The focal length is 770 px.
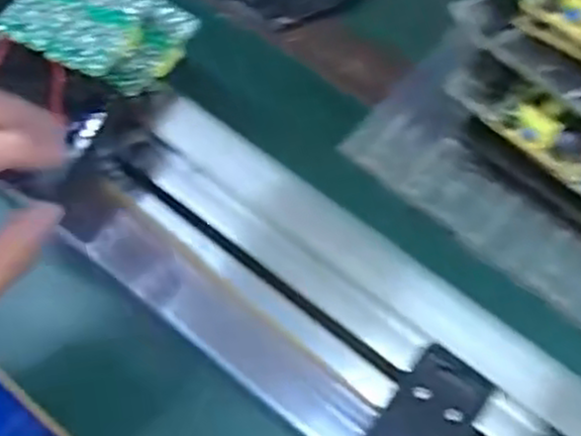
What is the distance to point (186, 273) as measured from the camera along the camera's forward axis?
1.533 ft

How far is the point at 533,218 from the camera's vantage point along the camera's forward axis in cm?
49.7

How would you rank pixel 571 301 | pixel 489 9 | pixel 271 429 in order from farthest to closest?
pixel 271 429 → pixel 571 301 → pixel 489 9

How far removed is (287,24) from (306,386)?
0.274 meters

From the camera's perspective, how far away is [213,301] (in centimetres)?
46.7

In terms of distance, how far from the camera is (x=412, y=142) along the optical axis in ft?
1.697

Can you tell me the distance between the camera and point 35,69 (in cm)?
45.4

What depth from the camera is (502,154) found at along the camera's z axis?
0.474 meters

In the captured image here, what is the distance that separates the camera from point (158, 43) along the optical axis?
0.468 meters

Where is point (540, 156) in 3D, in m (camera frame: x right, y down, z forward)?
(0.143, -0.035, 0.437)

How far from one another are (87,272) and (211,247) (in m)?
0.101

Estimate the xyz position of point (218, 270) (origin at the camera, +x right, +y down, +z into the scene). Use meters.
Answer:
(-0.043, 0.031, 0.458)

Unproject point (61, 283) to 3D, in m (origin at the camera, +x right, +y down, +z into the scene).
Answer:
(-0.161, 0.046, 0.551)

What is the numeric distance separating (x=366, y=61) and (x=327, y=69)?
1.16 inches

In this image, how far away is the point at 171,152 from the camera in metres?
0.483

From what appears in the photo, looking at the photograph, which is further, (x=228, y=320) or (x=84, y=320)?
(x=84, y=320)

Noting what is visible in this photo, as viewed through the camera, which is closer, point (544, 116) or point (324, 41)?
point (544, 116)

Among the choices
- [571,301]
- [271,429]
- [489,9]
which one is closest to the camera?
[489,9]

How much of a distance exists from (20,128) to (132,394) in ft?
0.826

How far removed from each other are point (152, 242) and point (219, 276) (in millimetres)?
45

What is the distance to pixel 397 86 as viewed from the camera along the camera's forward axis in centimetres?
54.5

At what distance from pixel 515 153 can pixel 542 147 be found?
0.029 metres

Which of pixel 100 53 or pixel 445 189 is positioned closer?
pixel 100 53
